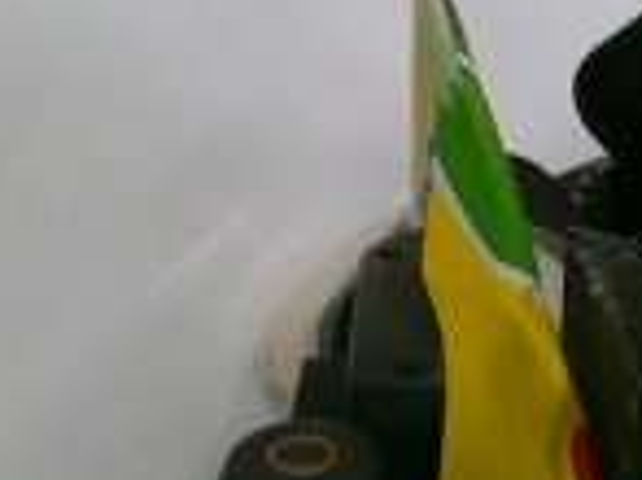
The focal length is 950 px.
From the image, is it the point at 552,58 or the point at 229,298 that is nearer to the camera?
the point at 229,298

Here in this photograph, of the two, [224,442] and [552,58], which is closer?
[224,442]

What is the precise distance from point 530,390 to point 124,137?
21.6 cm

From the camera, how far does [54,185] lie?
0.905ft

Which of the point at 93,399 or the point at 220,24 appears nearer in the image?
the point at 93,399

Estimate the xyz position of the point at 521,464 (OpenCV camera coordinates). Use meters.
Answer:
(0.018, 0.020, 0.080)

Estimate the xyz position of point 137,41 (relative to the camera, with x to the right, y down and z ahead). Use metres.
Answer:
(-0.053, -0.058, 0.290)

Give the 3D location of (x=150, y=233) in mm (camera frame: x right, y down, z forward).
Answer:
(-48, -1, 281)

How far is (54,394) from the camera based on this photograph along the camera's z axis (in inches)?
10.46

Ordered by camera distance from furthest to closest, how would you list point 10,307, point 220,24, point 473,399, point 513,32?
point 513,32 > point 220,24 > point 10,307 > point 473,399

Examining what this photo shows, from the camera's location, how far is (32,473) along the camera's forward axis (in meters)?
0.26

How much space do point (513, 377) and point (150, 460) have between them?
20.0cm

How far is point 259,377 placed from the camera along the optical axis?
28.2 centimetres

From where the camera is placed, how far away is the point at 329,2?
1.015 feet

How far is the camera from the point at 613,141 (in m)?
0.22

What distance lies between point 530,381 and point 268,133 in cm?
21.7

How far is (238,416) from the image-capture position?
0.28 metres

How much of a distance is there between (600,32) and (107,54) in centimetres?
17.1

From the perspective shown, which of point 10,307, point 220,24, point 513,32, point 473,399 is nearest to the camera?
point 473,399

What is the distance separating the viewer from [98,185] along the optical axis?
27.9 centimetres

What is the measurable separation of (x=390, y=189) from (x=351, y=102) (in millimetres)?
30

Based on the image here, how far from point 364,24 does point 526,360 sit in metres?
0.24

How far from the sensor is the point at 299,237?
293mm
